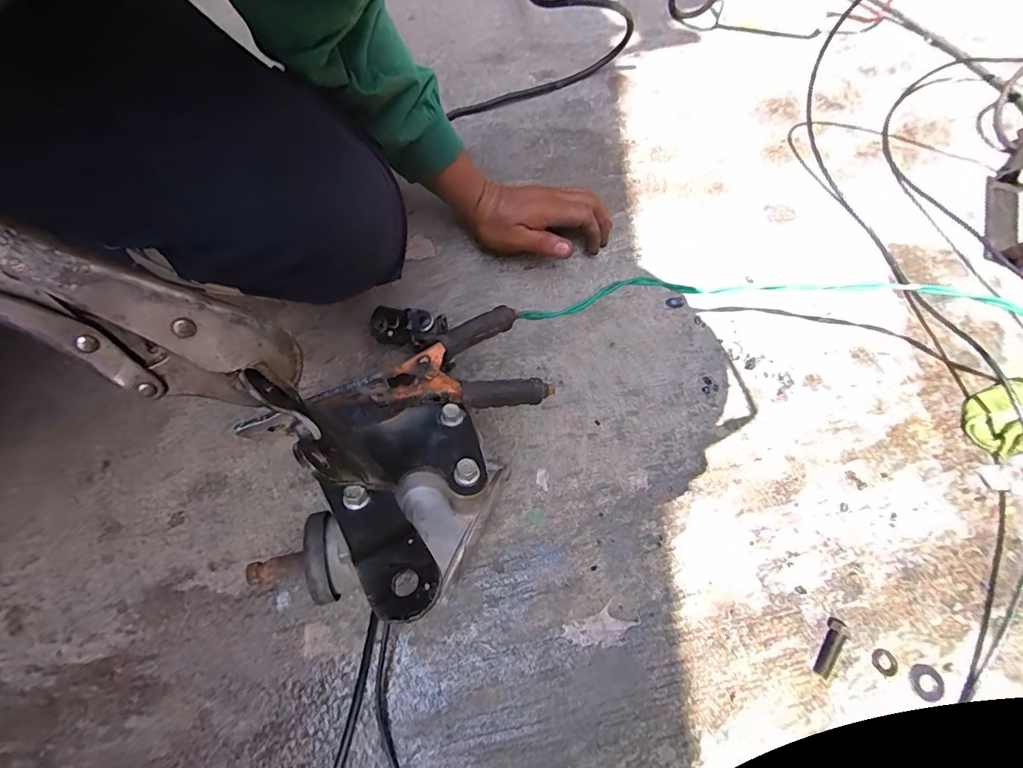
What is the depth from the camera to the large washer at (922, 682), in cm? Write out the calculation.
Opposite edges: (926, 664), (926, 702)
Physical size parallel to the image plane ≈ 3.2 cm
Apparent size = 702 - 664 = 38 px
Focal length ≈ 450 px
Distance from the camera = focal length * physical size / apparent size = 450 * 3.2 / 38 = 37.9 cm
